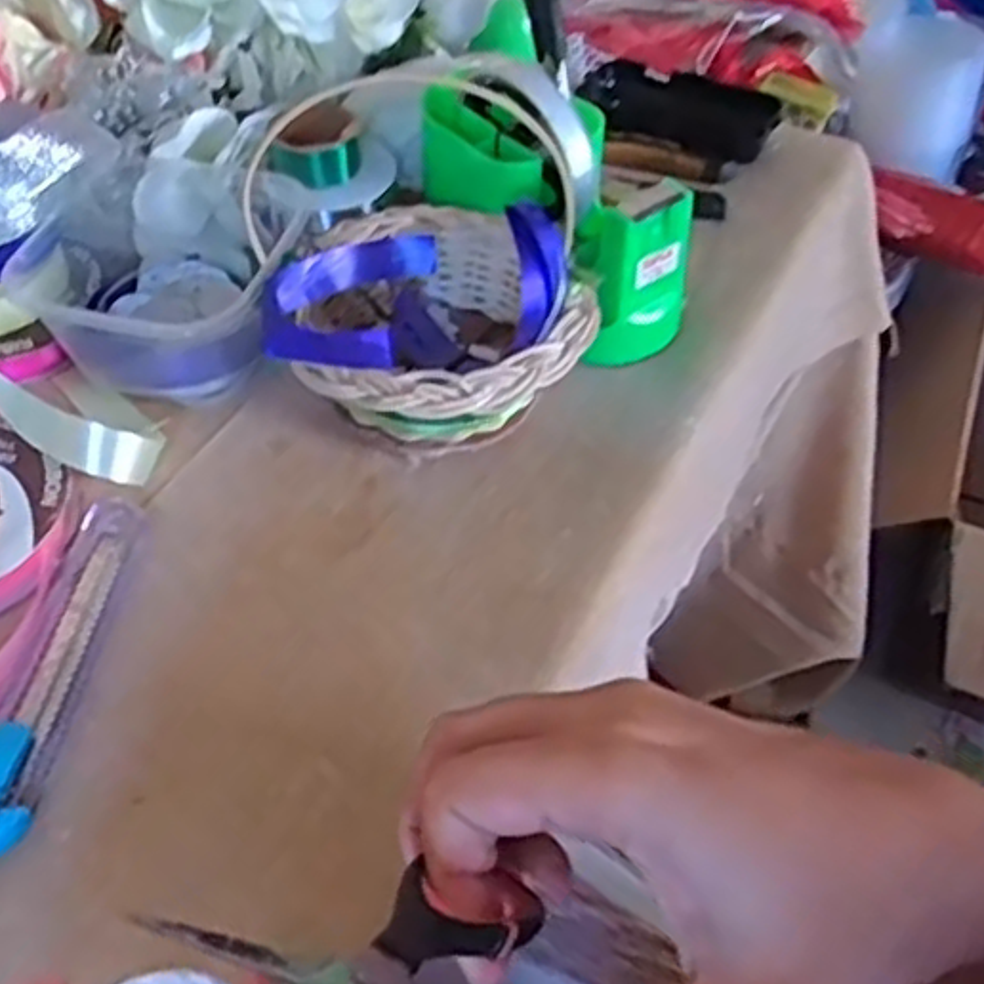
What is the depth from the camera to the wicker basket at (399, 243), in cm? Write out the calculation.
Edge pixels: (425, 57), (425, 450)
True size parallel to the image plane: about 17.2 cm
Size in pixels = 450 - 57 = 393 px
Focal length: about 1100 px
Depth = focal length * true size / size in pixels = 1100 * 17.2 / 393 = 48.1 cm
